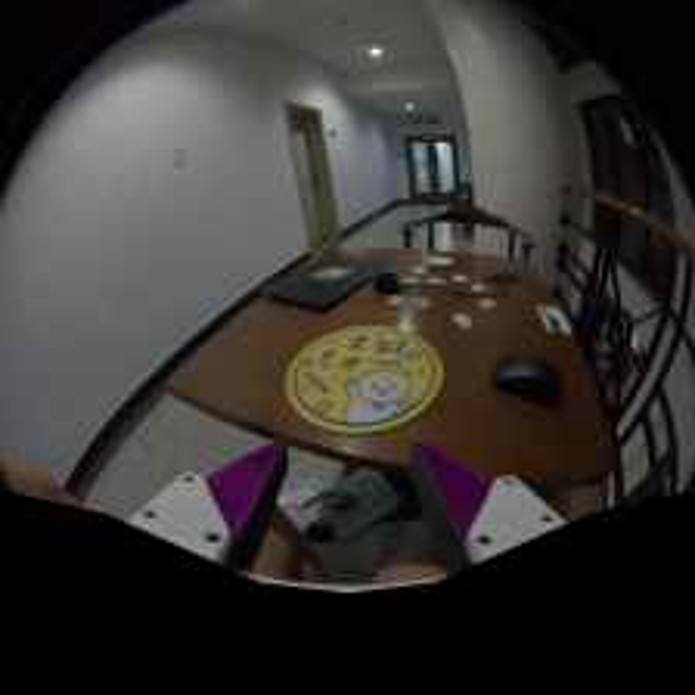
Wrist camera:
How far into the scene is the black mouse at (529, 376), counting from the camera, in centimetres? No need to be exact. Roughly 29 cm from the viewpoint.
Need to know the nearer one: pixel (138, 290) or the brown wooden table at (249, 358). It looks like the brown wooden table at (249, 358) is nearer.
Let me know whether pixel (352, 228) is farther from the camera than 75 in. yes
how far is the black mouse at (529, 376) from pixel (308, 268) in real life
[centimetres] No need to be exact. I'd say 62 cm.
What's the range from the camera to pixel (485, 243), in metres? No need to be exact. It's roughly 1.65 m from the lens.
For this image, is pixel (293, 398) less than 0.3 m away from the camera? no
